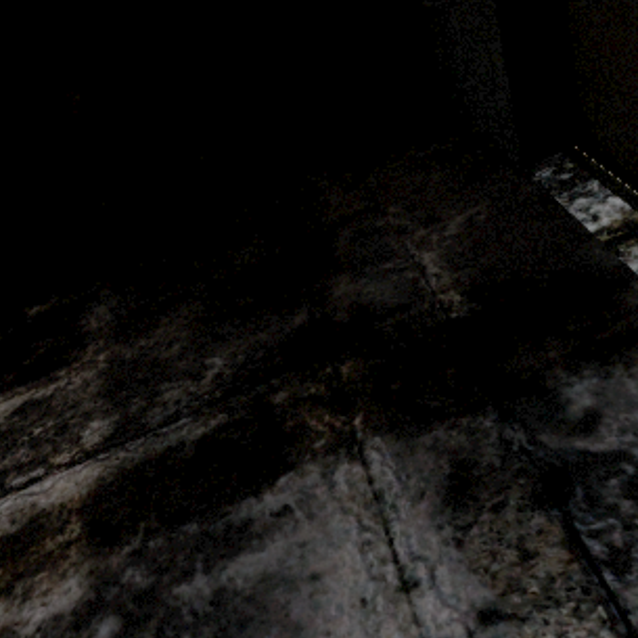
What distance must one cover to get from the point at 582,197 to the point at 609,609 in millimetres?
2284

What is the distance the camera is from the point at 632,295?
9.41ft

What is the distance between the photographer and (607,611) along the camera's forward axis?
188 centimetres

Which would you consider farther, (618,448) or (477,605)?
(618,448)

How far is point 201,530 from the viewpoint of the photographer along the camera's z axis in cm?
272

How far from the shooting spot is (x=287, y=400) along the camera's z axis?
3160mm

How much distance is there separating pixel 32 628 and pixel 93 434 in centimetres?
111

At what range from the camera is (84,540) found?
292 cm

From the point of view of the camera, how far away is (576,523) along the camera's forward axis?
214 cm

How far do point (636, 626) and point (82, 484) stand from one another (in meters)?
2.52

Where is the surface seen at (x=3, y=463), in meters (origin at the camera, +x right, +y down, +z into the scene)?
(-1.73, 0.81, 3.62)

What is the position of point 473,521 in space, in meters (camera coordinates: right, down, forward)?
(0.55, 0.73, 2.28)

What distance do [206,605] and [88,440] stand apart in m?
1.41

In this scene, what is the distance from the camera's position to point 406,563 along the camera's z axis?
225cm

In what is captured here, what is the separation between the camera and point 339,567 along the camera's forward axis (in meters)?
2.33

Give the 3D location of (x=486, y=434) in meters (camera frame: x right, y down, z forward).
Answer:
(0.66, 0.47, 2.57)

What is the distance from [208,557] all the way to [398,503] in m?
0.80

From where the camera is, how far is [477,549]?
86.3 inches

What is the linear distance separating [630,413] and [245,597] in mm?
1573
